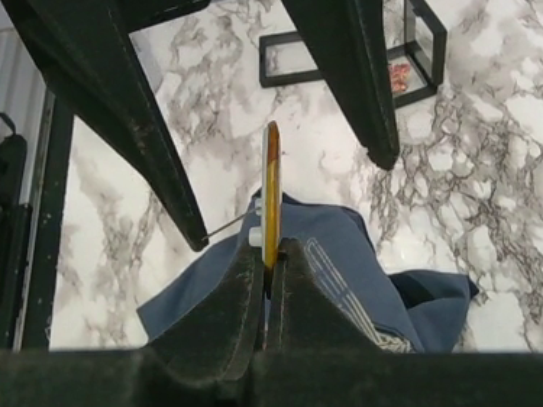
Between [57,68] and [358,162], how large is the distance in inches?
14.86

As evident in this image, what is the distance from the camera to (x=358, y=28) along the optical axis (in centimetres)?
15.0

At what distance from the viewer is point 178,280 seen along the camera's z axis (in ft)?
1.566

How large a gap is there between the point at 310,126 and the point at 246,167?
0.074 meters

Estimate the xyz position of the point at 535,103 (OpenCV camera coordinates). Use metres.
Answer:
(0.245, -0.093, 0.512)

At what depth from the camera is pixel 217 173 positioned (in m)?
0.546

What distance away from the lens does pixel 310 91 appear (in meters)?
0.575

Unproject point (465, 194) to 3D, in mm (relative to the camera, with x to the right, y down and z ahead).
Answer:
(166, -8, 480)

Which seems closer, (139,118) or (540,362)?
(540,362)

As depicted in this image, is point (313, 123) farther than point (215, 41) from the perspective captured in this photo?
No

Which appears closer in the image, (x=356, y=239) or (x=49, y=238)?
(x=356, y=239)

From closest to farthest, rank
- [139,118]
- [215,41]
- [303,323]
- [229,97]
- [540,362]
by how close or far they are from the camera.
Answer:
1. [540,362]
2. [303,323]
3. [139,118]
4. [229,97]
5. [215,41]

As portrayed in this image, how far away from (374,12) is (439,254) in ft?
1.114

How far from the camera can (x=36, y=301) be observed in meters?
0.517

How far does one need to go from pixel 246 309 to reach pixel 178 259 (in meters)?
0.416

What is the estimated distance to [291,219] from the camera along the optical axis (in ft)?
1.484

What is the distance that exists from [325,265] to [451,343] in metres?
0.102

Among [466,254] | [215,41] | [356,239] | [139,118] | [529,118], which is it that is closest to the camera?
[139,118]

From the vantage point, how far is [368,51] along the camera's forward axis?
0.152 metres

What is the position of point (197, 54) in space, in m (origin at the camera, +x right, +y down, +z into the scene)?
(-0.083, -0.168, 0.638)

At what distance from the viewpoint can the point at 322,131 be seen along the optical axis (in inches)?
21.46

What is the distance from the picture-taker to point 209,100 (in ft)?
1.960

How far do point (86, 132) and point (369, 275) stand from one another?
0.366 m
